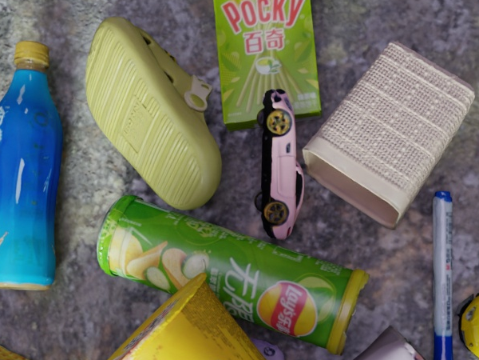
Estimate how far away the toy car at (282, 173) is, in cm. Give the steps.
Opposite edges: (283, 89), (277, 239)
Real size across the line of sight ~ 12.3 cm
Apparent size = sqrt((283 - 277)**2 + (239 - 89)**2) = 150 px
Focal length ~ 730 px
Depth = focal length * real size / apparent size = 730 * 12.3 / 150 = 59.9 cm
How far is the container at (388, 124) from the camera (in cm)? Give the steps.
Opposite edges: (432, 62), (342, 198)
Real size across the line of sight ~ 13.0 cm
Apparent size = sqrt((432 - 342)**2 + (198 - 62)**2) = 163 px
Depth = focal length * real size / apparent size = 730 * 13.0 / 163 = 58.2 cm
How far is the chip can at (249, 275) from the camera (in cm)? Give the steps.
Opposite edges: (101, 225), (352, 313)
Real size across the line of sight ~ 21.9 cm
Apparent size = sqrt((352 - 101)**2 + (313 - 225)**2) = 266 px
Depth = focal length * real size / apparent size = 730 * 21.9 / 266 = 60.1 cm
